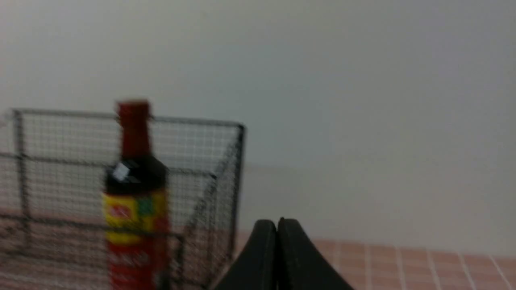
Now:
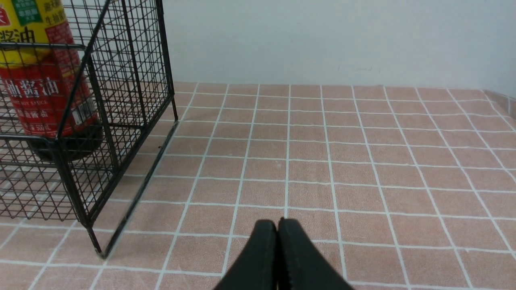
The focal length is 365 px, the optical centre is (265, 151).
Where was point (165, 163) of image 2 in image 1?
out of view
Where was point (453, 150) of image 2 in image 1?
out of view
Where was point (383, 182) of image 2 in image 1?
out of view
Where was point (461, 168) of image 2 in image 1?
out of view
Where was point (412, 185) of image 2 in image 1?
out of view
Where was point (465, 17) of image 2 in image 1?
out of view
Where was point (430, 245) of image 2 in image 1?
out of view
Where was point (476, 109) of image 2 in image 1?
out of view
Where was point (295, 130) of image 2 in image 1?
out of view
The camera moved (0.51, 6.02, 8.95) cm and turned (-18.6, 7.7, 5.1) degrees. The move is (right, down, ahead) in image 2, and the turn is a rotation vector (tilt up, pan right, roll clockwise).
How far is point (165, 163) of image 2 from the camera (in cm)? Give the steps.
Match in image 1: out of view, so can't triangulate
Estimated depth ≈ 43.3 cm
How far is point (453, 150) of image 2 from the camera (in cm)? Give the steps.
Match in image 1: out of view, so can't triangulate
Estimated depth ≈ 45.0 cm
